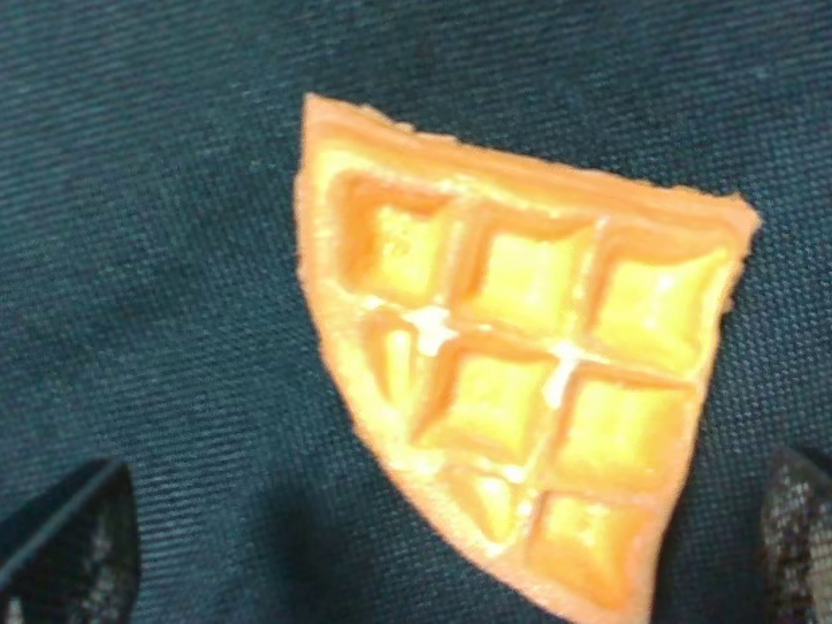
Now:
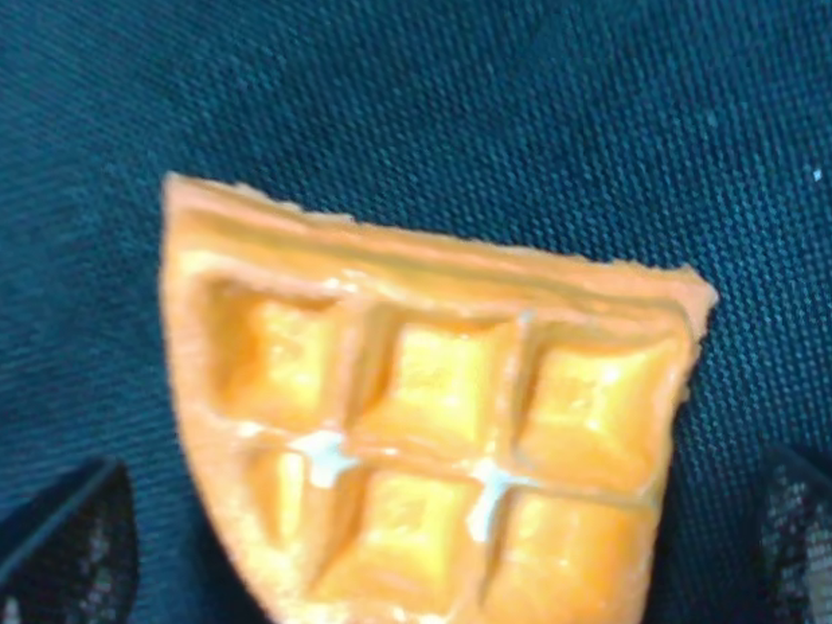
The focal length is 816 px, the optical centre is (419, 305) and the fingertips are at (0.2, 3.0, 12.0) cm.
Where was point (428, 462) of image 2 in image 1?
[515, 339]
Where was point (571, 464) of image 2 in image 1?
[633, 350]
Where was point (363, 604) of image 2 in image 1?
[456, 452]
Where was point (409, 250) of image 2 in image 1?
[502, 166]
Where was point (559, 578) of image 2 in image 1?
[615, 448]
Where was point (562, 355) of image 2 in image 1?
[626, 264]
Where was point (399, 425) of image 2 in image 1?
[491, 310]
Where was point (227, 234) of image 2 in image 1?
[359, 142]
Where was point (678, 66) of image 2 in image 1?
[735, 26]
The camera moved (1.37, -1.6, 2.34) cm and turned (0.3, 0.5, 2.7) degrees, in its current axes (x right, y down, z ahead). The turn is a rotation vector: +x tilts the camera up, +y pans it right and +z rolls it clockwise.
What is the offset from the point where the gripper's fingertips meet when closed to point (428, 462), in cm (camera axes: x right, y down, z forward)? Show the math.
In image 1: (515, 339)
Lens distortion: small
With the camera's turn undone = (515, 339) rotated by (-0.3, -0.5, -2.7) degrees = (509, 339)
Shift in y = 339 - 462 = -123 px
Pixels from centre = 339 - 305 = 34 px
Depth = (focal length * move down - pixels from centre * move ahead) / shift = (816 * (-1.6) - 34 * 2.34) / (-123) = (-1305.6 - 79.56) / (-123) = -1385.16 / (-123) = 11.3 cm
Right of the camera = (x - centre x) * depth / focal length = (428 - 419) * 11.3 / 816 = 0.1 cm
Down from the camera = (y - centre y) * depth / focal length = (462 - 305) * 11.3 / 816 = 2.2 cm
From the fingertips = (right, down, depth) - fingertips = (0.1, 2.2, 11.3) - (0.2, 3.0, 12.0) = (-0.1, -0.8, -0.7) cm
Is that point where the fingertips would close? maybe
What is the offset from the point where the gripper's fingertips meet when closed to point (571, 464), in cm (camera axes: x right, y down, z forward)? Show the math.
In image 1: (633, 350)
Lens distortion: small
With the camera's turn undone = (633, 350) rotated by (-0.3, -0.5, -2.7) degrees = (627, 344)
Shift in y = 344 - 464 = -120 px
Pixels from centre = 344 - 305 = 39 px
Depth = (focal length * move down - pixels from centre * move ahead) / shift = (816 * (-1.6) - 39 * 2.34) / (-120) = (-1305.6 - 91.26) / (-120) = -1396.86 / (-120) = 11.6 cm
Right of the camera = (x - centre x) * depth / focal length = (571 - 419) * 11.6 / 816 = 2.2 cm
Down from the camera = (y - centre y) * depth / focal length = (464 - 305) * 11.6 / 816 = 2.3 cm
From the fingertips = (right, down, depth) - fingertips = (2.2, 2.3, 11.6) - (0.2, 3.0, 12.0) = (2.0, -0.7, -0.4) cm
Is that point where the fingertips would close? yes
